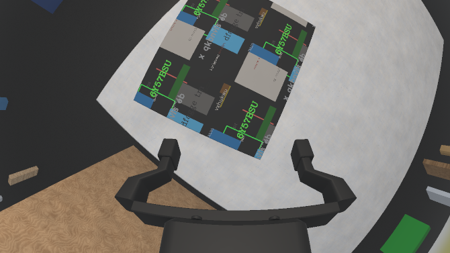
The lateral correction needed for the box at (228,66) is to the left.
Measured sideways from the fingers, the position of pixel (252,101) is 2.3 centimeters to the right.
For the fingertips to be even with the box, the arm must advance 17.3 centimeters.
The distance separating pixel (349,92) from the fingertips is 36.8 centimeters.
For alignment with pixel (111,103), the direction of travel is left.
